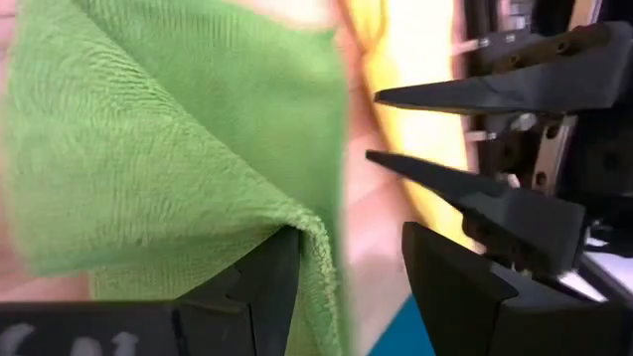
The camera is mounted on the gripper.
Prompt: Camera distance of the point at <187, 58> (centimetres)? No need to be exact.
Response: about 15 cm

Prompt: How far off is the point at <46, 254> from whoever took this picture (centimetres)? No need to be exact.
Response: about 11 cm

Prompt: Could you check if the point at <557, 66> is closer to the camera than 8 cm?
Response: no

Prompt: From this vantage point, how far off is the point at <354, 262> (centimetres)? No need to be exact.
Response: about 24 cm

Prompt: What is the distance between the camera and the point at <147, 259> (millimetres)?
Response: about 114 mm

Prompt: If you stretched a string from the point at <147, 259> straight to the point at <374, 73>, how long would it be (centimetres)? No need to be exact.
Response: about 20 cm

